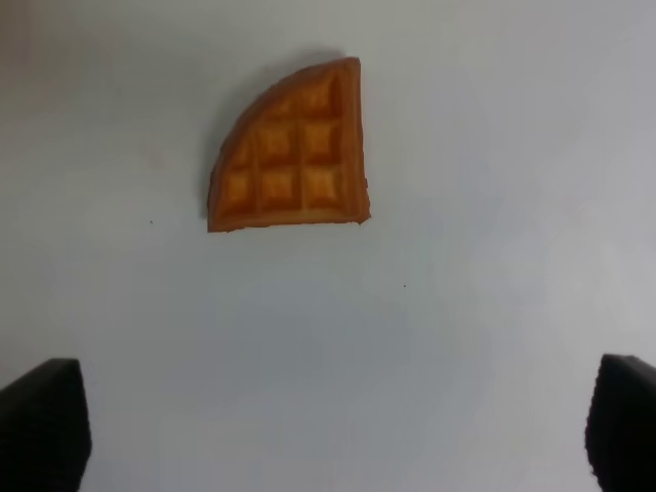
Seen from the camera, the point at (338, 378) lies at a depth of 0.347 metres.
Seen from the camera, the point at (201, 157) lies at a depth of 0.331 metres.
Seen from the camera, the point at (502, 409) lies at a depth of 0.347 metres.
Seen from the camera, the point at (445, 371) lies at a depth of 0.345 metres.
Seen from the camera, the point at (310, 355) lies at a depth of 0.346 metres.
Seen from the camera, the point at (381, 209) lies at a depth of 0.332 metres.
